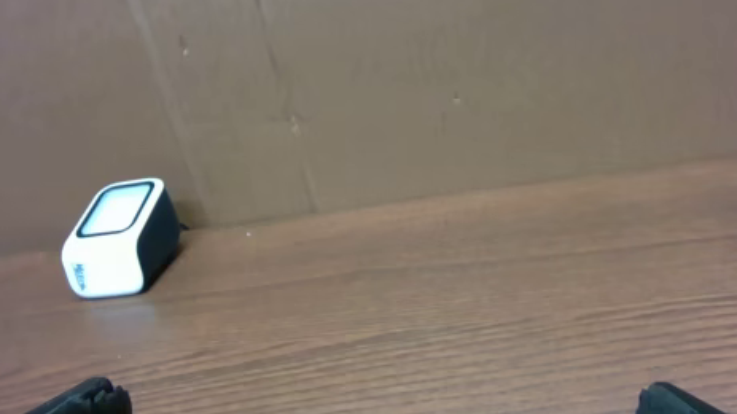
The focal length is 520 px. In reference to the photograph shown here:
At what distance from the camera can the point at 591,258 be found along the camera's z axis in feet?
1.453

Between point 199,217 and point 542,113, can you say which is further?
point 199,217

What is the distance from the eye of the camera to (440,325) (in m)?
0.404

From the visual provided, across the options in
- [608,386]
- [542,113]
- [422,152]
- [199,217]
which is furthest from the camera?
[199,217]

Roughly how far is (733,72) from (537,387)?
17.19 inches

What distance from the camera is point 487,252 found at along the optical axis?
0.491 metres

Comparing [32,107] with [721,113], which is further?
[32,107]

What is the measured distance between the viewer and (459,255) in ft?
1.625

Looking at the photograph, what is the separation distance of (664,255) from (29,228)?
79.0cm

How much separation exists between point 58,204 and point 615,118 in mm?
719

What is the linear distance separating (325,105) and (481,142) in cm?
18.7

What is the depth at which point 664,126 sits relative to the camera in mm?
567

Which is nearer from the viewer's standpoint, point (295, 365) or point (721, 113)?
point (295, 365)

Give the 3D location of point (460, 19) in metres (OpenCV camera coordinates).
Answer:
(0.099, -0.198, 0.547)

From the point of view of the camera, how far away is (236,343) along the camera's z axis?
17.34 inches

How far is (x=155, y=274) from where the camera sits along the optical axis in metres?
0.584

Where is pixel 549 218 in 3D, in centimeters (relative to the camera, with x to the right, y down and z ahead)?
(18.8, 1.2, 52.4)

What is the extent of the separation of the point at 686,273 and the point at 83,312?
0.575 m

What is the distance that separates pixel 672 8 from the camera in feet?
1.694

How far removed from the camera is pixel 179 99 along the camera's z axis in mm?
625

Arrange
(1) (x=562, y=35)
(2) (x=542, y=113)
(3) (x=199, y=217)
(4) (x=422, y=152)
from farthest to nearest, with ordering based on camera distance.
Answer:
1. (3) (x=199, y=217)
2. (4) (x=422, y=152)
3. (2) (x=542, y=113)
4. (1) (x=562, y=35)

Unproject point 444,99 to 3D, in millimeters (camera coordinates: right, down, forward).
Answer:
(88, -122, 586)

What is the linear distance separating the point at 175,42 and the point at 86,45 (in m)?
0.108
